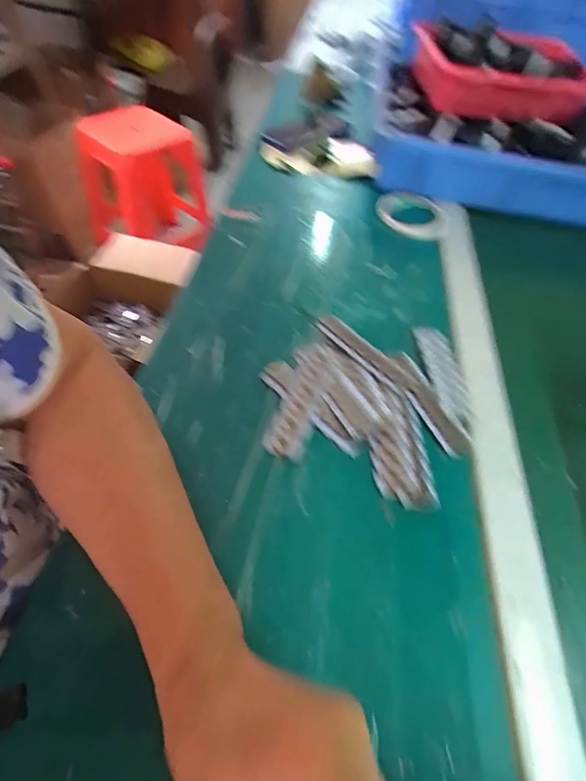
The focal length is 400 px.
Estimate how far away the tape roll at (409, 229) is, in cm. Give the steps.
Endpoints: (376, 202), (445, 228)
Actual size ≈ 10.5 cm
Size in the image = √((445 - 376)² + (228 - 202)²) = 74 px
Depth = focal length × actual size / size in the image = 400 × 10.5 / 74 = 56.8 cm
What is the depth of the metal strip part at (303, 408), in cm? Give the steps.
Endpoints: (323, 344), (278, 457)
Actual size ≈ 10.8 cm
Size in the image = √((323 - 278)² + (457 - 344)²) = 122 px
Depth = focal length × actual size / size in the image = 400 × 10.8 / 122 = 35.4 cm
